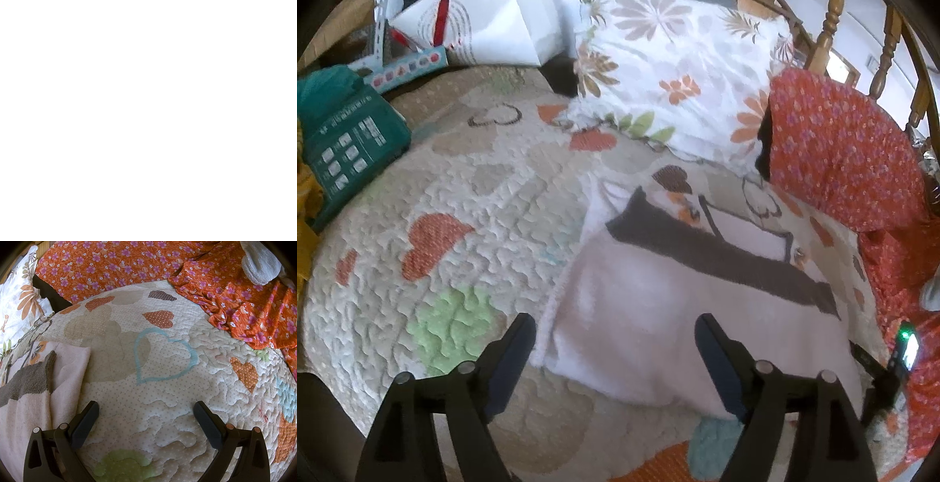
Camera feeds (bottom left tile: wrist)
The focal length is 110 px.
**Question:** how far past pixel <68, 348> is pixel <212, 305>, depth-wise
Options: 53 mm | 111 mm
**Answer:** 53 mm

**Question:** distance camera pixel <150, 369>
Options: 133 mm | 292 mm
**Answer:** 133 mm

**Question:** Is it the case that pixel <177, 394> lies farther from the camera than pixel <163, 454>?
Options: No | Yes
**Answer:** Yes

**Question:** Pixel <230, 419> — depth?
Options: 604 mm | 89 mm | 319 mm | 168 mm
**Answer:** 89 mm

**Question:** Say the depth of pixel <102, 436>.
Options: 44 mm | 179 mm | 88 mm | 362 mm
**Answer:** 88 mm

